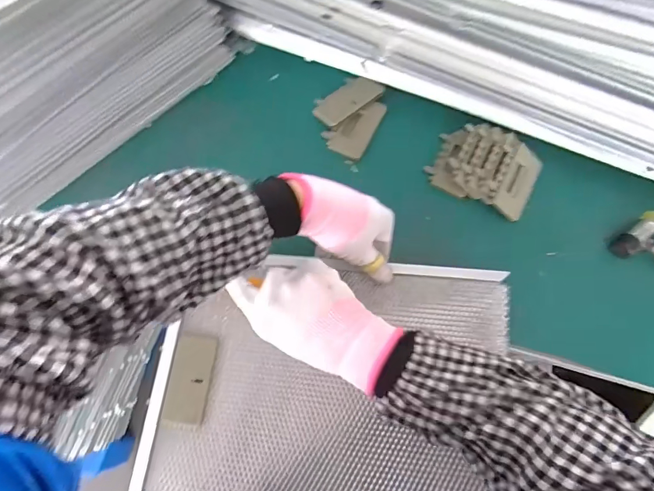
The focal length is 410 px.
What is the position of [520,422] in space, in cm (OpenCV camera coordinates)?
(13.1, 12.0, 27.5)

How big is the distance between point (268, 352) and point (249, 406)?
5.6 cm

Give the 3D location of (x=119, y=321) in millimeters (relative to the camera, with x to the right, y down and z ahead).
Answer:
(-123, 45, 241)

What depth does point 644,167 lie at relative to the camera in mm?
453

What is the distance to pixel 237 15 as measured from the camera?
507 millimetres

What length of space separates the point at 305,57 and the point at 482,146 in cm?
26.1

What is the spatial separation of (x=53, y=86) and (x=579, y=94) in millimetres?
567

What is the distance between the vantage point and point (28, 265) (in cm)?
22.1

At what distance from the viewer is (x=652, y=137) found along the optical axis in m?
0.441

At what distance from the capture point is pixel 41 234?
0.751 ft

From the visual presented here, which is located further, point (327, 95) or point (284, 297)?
point (327, 95)

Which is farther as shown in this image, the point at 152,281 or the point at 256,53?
the point at 256,53

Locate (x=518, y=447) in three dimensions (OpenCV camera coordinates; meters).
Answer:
(0.130, 0.137, 0.275)

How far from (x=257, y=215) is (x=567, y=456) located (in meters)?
0.259

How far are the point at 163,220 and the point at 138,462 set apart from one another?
0.272 meters

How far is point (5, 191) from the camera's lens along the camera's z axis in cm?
44.9

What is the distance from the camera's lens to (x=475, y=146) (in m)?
0.479

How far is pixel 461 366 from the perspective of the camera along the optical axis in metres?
0.311

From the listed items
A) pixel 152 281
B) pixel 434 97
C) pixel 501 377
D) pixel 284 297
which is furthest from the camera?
pixel 434 97

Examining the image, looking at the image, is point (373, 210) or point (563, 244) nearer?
point (373, 210)

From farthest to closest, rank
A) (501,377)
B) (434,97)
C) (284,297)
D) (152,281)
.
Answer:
(434,97) > (284,297) > (501,377) > (152,281)

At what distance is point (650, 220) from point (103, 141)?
638mm

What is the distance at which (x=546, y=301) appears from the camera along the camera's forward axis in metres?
0.555
